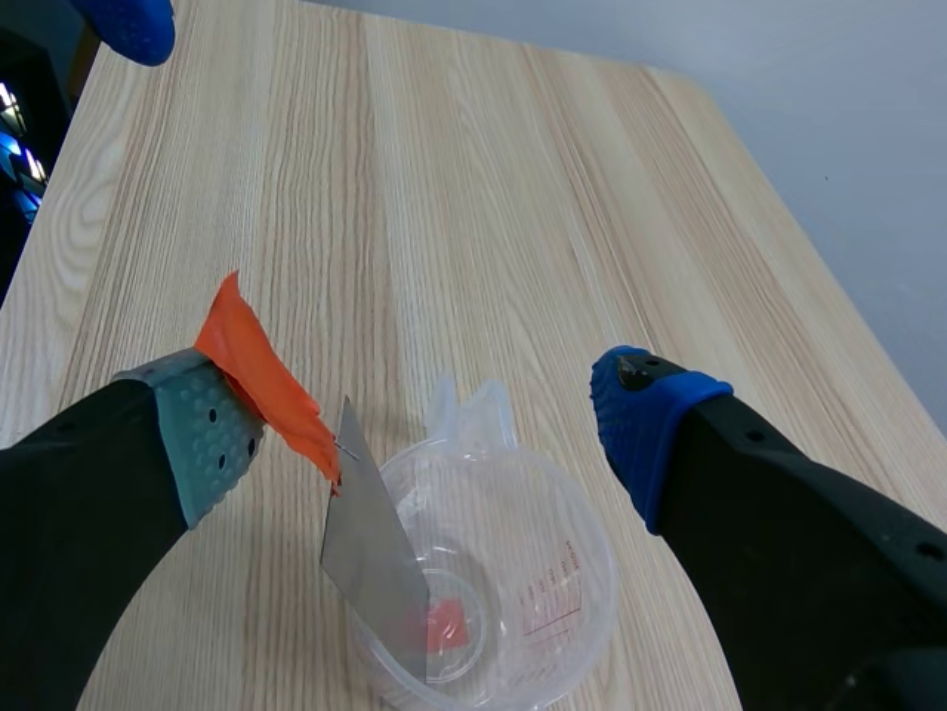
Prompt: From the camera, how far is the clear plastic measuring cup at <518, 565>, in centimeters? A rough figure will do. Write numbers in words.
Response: twenty-six centimetres

